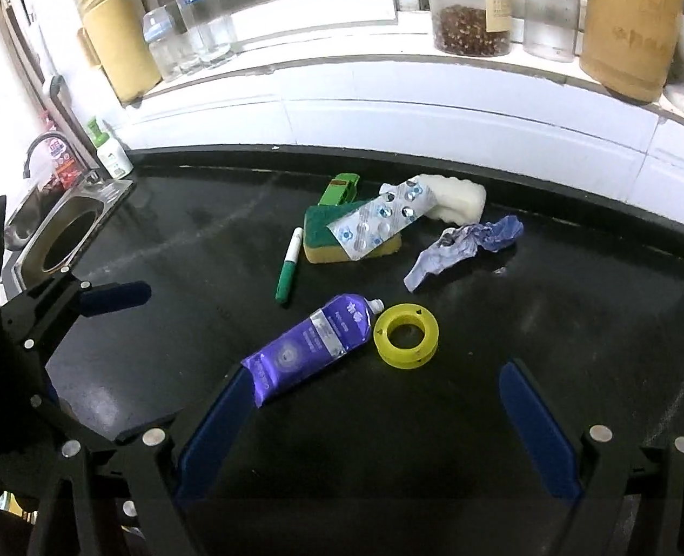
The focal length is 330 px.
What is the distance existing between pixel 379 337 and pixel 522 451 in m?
0.160

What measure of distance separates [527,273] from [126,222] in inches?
26.14

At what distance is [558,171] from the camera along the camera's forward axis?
0.971 feet

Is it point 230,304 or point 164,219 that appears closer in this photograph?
point 230,304

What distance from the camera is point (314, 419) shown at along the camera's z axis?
0.887 ft

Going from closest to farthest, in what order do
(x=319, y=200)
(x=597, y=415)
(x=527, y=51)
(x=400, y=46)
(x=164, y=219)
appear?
(x=597, y=415) < (x=527, y=51) < (x=400, y=46) < (x=319, y=200) < (x=164, y=219)

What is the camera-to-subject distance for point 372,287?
1.096ft

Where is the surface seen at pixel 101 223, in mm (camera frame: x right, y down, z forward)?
(-521, -113, 567)

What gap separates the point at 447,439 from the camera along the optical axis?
0.772ft

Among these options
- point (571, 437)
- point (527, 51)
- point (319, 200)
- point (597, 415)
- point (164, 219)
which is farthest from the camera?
point (164, 219)

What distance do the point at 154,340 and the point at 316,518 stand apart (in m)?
0.277

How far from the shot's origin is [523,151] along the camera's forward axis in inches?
11.85

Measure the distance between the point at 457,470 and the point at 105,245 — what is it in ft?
2.157

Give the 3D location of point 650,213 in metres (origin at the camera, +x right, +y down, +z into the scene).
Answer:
(0.355, -0.077, 0.253)

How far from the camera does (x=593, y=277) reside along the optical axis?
27.7 cm

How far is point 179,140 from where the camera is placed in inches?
21.96

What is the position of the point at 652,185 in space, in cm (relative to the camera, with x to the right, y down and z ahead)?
(33.6, -10.4, 23.1)

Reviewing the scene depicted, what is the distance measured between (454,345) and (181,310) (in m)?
0.316

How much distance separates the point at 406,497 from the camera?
216mm

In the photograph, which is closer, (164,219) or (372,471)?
(372,471)

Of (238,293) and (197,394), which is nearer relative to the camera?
(197,394)

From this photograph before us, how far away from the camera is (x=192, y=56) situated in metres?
0.440

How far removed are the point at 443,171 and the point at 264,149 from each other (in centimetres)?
27.0
